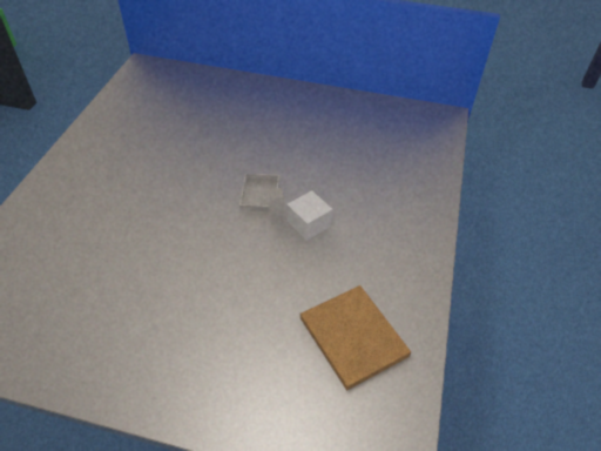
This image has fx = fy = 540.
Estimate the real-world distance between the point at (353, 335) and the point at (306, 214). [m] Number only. 0.323
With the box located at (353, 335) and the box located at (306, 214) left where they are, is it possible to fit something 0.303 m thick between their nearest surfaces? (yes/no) no
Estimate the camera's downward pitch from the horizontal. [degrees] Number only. 49
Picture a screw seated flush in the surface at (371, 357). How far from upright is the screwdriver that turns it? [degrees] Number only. 0
